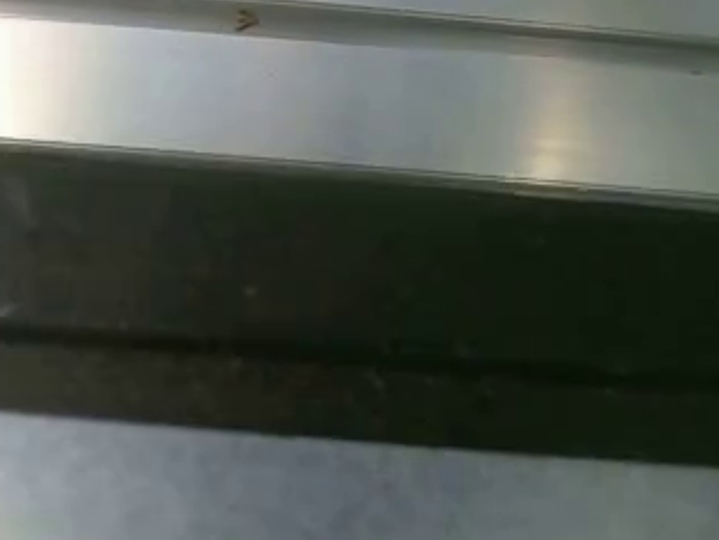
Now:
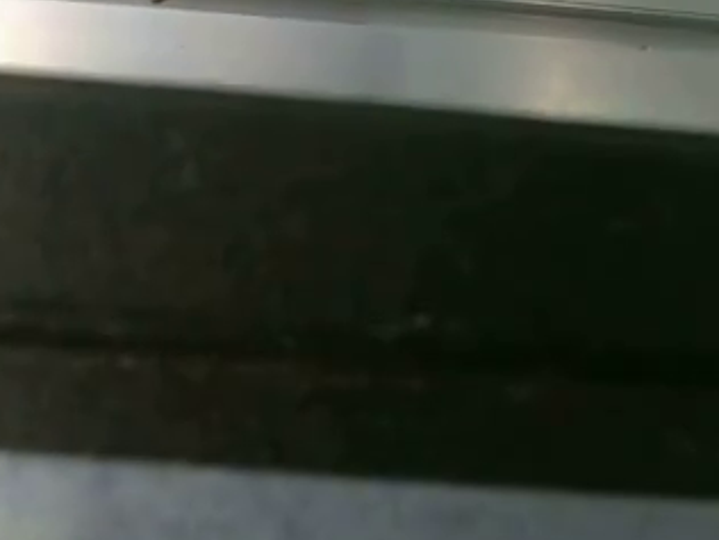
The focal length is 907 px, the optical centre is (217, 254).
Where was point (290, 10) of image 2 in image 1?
[368, 37]
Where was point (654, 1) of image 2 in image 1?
[709, 29]
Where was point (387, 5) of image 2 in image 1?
[459, 33]
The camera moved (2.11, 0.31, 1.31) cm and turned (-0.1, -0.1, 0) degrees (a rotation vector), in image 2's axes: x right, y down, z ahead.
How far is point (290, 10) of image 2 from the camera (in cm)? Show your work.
In image 1: (368, 37)
Lens distortion: small
Corrected for the turn = (368, 37) rotated by (0.1, 0.1, 0) degrees = (370, 35)
Disparity in x = 370 - 290 = 80 px
Pixels from centre = 370 - 217 = 153 px
Depth = (focal length * move right - pixels from centre * move ahead) / disparity = (907 * 2.11 - 153 * 1.31) / 80 = (1913.77 - 200.43) / 80 = 1713.34 / 80 = 21.4 cm
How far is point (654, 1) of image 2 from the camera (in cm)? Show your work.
In image 1: (709, 29)
Lens distortion: small
Corrected for the turn = (709, 29) rotated by (0.1, 0.1, 0) degrees = (711, 27)
Disparity in x = 711 - 654 = 57 px
Pixels from centre = 711 - 217 = 494 px
Depth = (focal length * move right - pixels from centre * move ahead) / disparity = (907 * 2.11 - 494 * 1.31) / 57 = (1913.77 - 647.14) / 57 = 1266.63 / 57 = 22.2 cm
